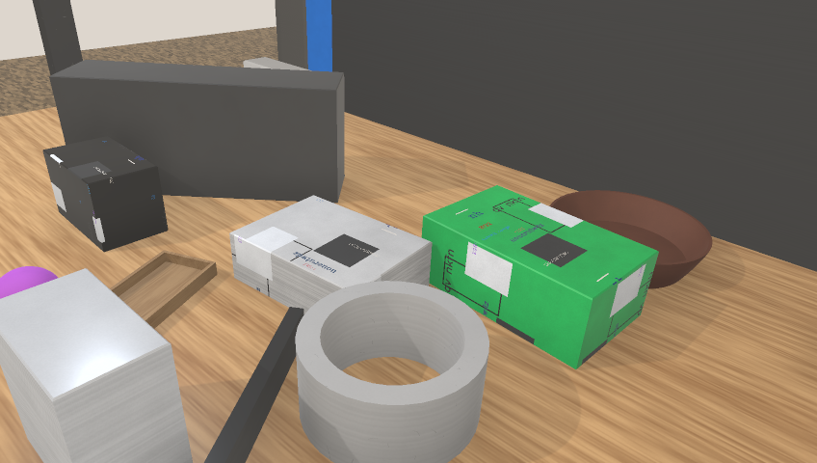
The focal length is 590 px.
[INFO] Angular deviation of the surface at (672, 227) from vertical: 24°
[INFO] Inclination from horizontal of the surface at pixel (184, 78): 2°
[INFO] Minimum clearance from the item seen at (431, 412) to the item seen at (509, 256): 5.2 centimetres
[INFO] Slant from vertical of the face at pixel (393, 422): 0°
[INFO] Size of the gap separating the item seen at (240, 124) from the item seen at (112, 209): 0.5 centimetres
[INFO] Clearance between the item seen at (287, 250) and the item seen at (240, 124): 6.5 centimetres
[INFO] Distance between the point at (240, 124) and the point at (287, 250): 17.1 centimetres
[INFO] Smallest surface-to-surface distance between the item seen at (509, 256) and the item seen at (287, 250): 0.3 centimetres
